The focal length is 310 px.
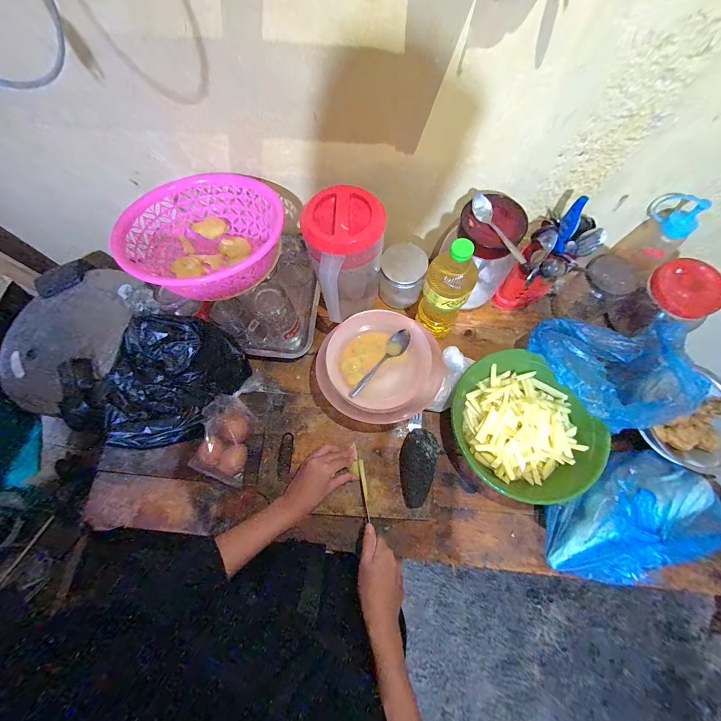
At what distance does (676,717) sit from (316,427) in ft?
5.702

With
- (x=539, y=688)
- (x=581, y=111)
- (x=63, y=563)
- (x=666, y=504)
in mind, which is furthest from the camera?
(x=539, y=688)

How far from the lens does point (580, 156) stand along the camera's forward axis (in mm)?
477

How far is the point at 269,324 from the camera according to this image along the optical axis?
1.892 ft

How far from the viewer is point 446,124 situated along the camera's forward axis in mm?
462

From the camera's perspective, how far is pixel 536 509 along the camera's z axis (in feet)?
1.768

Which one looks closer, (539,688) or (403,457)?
(403,457)

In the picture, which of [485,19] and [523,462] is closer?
[485,19]

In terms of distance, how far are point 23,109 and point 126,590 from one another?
1014mm

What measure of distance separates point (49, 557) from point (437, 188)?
0.955 metres

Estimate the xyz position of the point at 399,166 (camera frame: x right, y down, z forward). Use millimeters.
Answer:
(66, -332, 536)

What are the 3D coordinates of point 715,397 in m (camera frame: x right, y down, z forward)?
(0.595, 0.063, 0.526)

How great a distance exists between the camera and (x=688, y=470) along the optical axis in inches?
19.71

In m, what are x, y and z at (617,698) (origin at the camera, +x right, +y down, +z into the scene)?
(0.918, 1.207, 1.119)

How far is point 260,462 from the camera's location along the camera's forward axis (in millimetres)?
565

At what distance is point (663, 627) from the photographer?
3.770 ft

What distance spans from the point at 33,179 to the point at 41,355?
1.859ft

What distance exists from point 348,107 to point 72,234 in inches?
45.21

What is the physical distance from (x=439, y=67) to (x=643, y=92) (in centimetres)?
26.0

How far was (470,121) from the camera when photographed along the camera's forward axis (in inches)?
17.92

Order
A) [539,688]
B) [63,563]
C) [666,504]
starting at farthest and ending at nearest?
[539,688] > [63,563] > [666,504]

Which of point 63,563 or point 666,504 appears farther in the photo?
point 63,563

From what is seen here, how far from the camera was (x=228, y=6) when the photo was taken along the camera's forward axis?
37.3 centimetres
